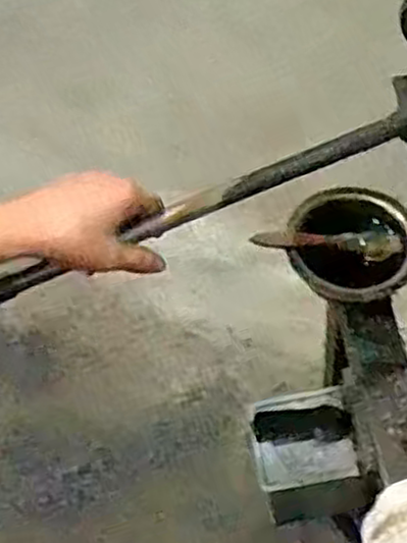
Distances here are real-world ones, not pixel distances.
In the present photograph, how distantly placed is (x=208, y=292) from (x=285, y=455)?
925 mm

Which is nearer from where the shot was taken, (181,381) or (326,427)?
(326,427)

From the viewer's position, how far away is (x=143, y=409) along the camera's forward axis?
1547 mm

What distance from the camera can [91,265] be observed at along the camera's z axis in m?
0.550

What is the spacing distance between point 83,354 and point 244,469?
0.409m

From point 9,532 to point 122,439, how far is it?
0.776ft

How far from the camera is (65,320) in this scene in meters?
1.635

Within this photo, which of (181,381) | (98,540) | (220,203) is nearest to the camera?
(220,203)

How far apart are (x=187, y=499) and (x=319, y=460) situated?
0.742m

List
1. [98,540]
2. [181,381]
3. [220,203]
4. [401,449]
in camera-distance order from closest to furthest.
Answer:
[220,203] < [401,449] < [98,540] < [181,381]

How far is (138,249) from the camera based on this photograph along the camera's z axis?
1.877 ft

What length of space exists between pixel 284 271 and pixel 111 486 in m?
0.546

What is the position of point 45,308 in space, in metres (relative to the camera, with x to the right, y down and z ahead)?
(-0.321, 0.070, 1.640)

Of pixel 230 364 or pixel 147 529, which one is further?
pixel 230 364

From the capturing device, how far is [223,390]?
5.040 ft

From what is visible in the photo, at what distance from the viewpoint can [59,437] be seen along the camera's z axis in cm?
153.1

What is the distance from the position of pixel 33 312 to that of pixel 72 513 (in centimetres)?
41.1

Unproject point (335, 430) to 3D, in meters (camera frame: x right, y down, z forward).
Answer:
(0.127, 0.151, 0.743)

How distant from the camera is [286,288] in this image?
1640mm

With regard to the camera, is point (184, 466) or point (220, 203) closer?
point (220, 203)

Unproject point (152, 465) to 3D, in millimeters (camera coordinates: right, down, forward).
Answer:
(-88, 350, 1481)

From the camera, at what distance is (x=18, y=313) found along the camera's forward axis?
1.637 metres

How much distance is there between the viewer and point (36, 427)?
1.548 metres
